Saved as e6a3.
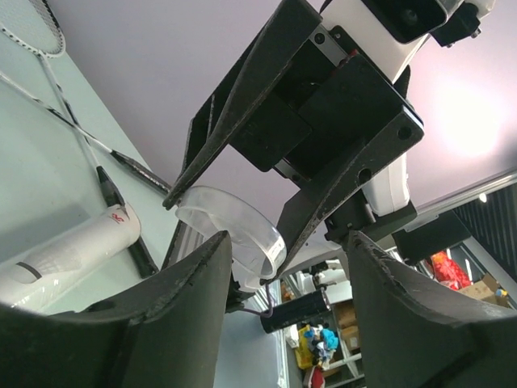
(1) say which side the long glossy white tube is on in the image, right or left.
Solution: left
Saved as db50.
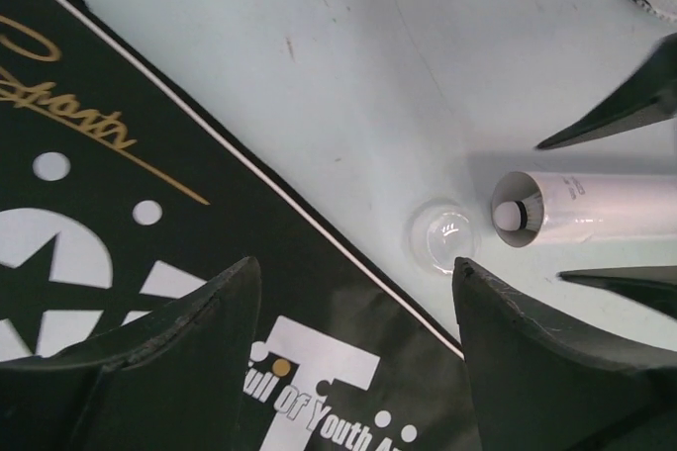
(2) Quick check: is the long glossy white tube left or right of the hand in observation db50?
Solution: right
